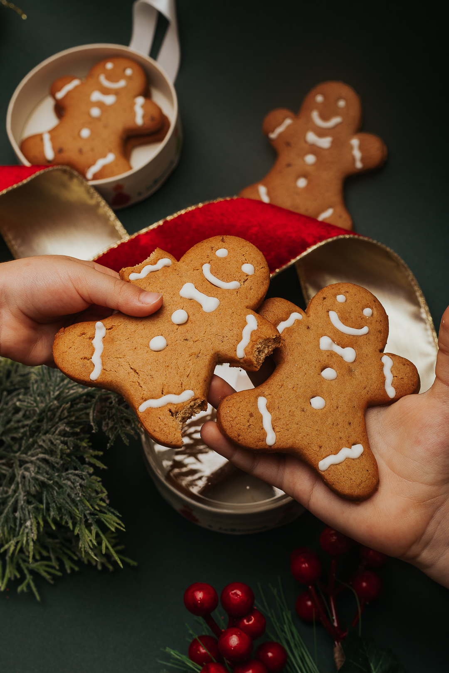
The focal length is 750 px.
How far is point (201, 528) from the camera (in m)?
0.433
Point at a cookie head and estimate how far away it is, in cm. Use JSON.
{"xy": [229, 269], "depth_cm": 33.8}
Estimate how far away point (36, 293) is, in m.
0.352
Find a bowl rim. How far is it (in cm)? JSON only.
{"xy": [75, 52], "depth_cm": 49.5}
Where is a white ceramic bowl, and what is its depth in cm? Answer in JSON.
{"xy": [44, 119], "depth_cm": 51.1}
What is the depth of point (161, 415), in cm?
31.2
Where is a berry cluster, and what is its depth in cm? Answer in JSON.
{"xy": [313, 575], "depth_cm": 38.6}
